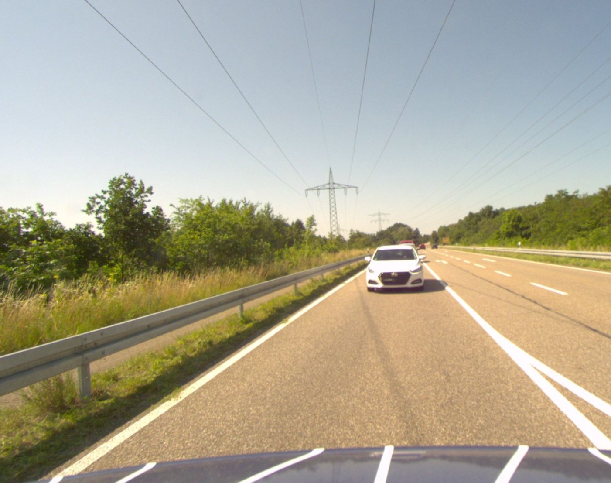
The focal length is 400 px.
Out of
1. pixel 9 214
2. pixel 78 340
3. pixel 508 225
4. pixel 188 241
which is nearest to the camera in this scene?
pixel 78 340

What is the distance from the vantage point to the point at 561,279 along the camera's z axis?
1357 centimetres

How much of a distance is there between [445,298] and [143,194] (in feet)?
42.9

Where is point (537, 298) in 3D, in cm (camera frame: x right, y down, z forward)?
(632, 155, 968)

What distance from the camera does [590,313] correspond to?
24.3ft

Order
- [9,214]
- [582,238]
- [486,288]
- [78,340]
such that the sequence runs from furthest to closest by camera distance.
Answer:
[582,238], [9,214], [486,288], [78,340]

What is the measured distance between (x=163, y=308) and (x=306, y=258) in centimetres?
1850

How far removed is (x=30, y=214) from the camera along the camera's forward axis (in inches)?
637

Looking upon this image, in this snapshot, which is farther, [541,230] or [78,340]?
[541,230]

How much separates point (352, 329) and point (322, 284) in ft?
26.7

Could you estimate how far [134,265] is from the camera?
1751 centimetres

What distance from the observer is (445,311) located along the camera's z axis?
9.09m

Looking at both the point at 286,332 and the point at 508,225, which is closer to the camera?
the point at 286,332

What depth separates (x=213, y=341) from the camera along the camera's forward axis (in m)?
7.48

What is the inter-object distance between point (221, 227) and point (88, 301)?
10361mm

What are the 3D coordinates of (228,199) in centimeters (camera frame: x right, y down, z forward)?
(-802, -476, 4826)

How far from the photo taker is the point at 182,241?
19.4 meters

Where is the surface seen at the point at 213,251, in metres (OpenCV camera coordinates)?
(-3.93, 0.45, 19.69)

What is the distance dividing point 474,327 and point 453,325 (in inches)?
18.4

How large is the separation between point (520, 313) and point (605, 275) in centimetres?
941

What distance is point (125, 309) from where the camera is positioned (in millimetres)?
10950

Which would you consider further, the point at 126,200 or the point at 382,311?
the point at 126,200

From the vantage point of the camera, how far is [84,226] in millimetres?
16619
